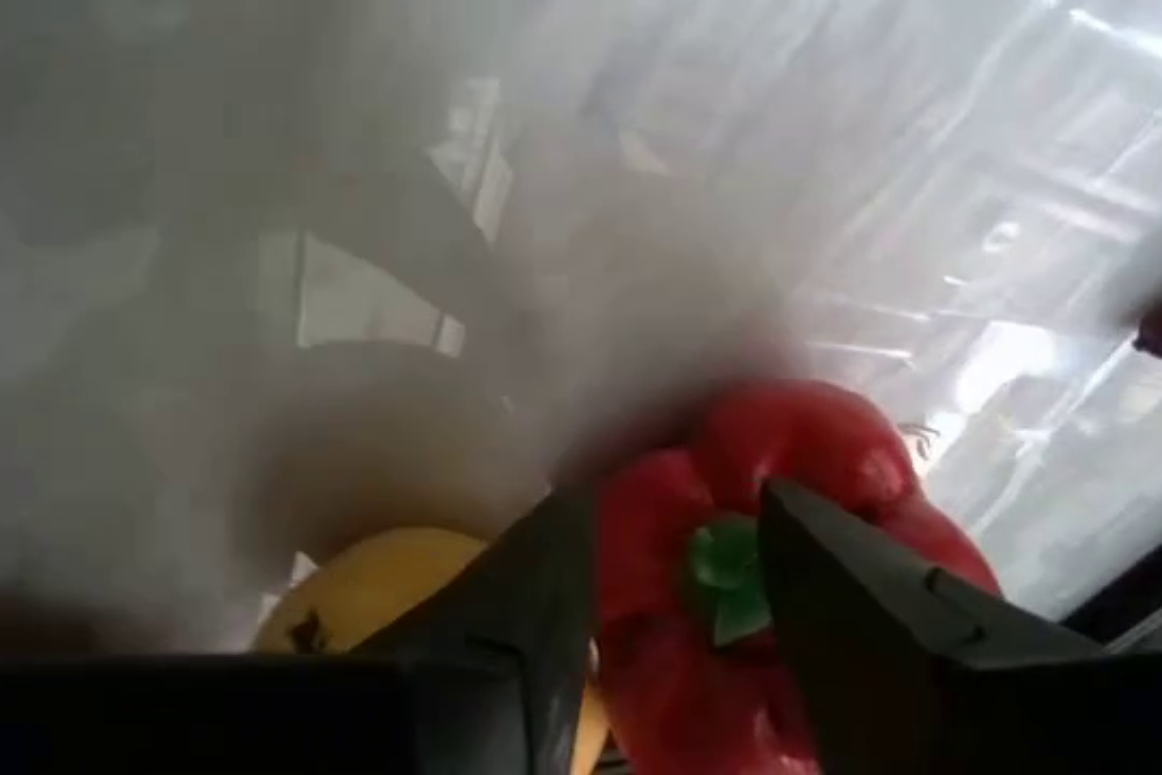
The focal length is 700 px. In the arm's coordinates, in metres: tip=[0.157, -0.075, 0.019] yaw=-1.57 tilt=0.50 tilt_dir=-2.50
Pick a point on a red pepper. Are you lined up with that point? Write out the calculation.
Red pepper: pixel (657, 614)
Going straight down, the gripper lands at: (615, 379)
Error right in the picture ~ -0.004 m
Error up in the picture ~ -0.020 m
Picture right, in the arm's axes = (cos(yaw), sin(yaw)) = (cos(-1.57), sin(-1.57)) = (0.001, -1.000)
Picture up, in the arm's axes = (-sin(yaw), cos(yaw)) = (1.000, 0.001)
Move = error right * picture right + error up * picture up = -0.004 * (0.001, -1.000) + (-0.020) * (1.000, 0.001) = (-0.020, 0.004) m
New position = tip + move = (0.157, -0.075) + (-0.020, 0.004) = (0.137, -0.071) m
Distance to move = sqrt((-0.020)**2 + 0.004**2) = 0.02040 m
Lined up (within 0.02 m)? 0.02040 >= 0.02, so no
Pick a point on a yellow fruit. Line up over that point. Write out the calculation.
Yellow fruit: pixel (377, 593)
Going straight down, the gripper lands at: (615, 379)
Error right in the picture ~ -0.048 m
Error up in the picture ~ -0.012 m
Picture right, in the arm's axes = (cos(yaw), sin(yaw)) = (cos(-1.57), sin(-1.57)) = (0.001, -1.000)
Picture up, in the arm's axes = (-sin(yaw), cos(yaw)) = (1.000, 0.001)
Move = error right * picture right + error up * picture up = -0.048 * (0.001, -1.000) + (-0.012) * (1.000, 0.001) = (-0.012, 0.048) m
New position = tip + move = (0.157, -0.075) + (-0.012, 0.048) = (0.145, -0.027) m
Distance to move = sqrt((-0.012)**2 + 0.048**2) = 0.049 m
Lined up before moving (within 0.02 m)? 0.049 >= 0.02, so no
